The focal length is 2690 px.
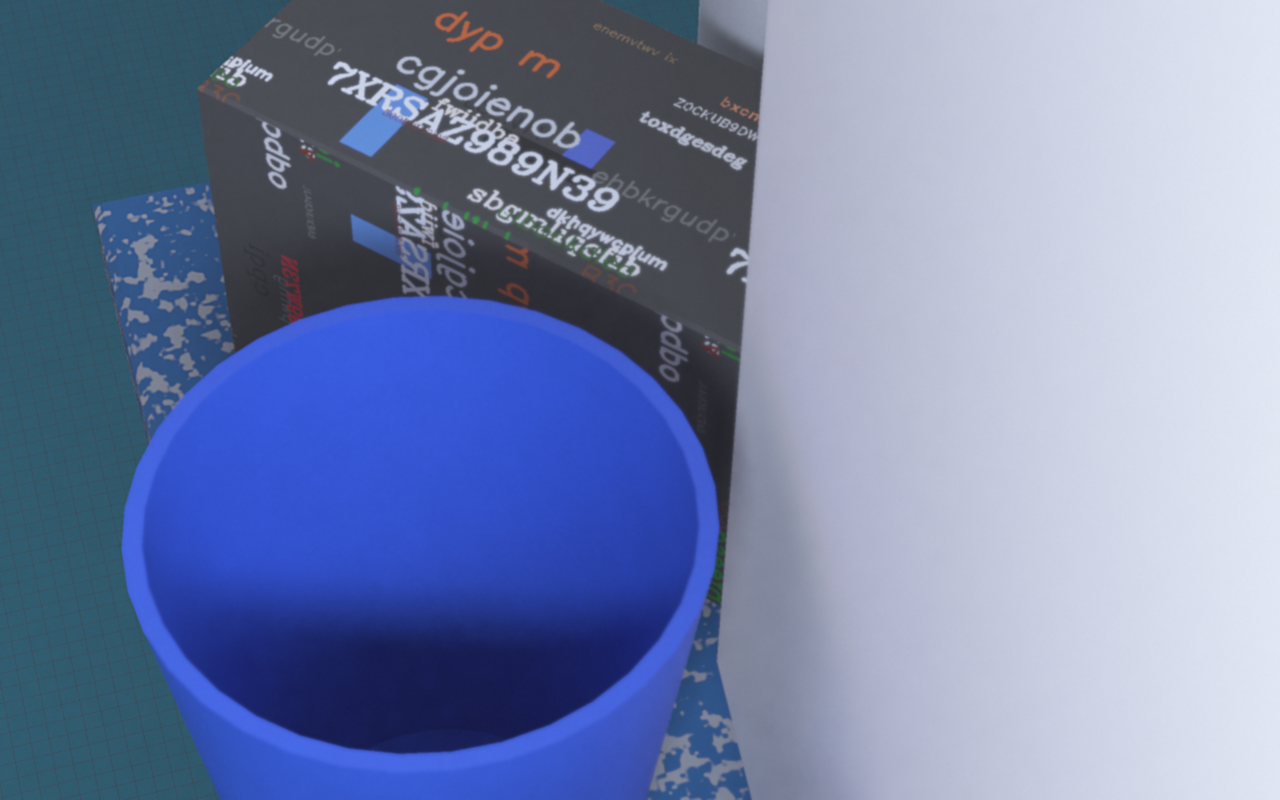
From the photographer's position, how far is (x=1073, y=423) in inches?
10.70

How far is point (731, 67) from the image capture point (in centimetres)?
51.9

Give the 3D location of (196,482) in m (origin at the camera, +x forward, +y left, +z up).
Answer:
(0.430, 0.071, -0.013)

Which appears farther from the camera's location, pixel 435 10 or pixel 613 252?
pixel 435 10

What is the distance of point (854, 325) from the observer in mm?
365

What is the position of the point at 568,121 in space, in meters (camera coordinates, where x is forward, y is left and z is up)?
(0.509, 0.014, 0.053)

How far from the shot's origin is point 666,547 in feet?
1.426

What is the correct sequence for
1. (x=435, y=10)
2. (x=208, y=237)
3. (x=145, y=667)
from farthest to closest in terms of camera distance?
(x=145, y=667)
(x=208, y=237)
(x=435, y=10)

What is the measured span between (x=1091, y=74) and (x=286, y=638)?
254 mm

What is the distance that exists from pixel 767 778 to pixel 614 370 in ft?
0.310

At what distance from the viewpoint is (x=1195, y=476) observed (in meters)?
0.238

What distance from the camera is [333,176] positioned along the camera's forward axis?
50.7 cm

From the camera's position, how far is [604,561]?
460mm

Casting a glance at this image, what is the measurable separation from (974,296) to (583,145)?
0.211 m

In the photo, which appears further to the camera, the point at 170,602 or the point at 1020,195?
the point at 170,602

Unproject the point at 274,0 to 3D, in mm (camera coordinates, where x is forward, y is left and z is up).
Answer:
(1721, 234, 256)

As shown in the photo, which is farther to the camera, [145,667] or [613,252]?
[145,667]

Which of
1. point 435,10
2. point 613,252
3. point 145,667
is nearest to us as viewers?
point 613,252

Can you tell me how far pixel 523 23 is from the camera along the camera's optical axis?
526 millimetres

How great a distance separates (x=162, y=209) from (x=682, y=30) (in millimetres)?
1136

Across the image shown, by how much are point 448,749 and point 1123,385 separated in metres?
0.274

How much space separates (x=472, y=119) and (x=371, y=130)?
19mm

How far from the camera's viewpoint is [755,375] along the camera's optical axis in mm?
444
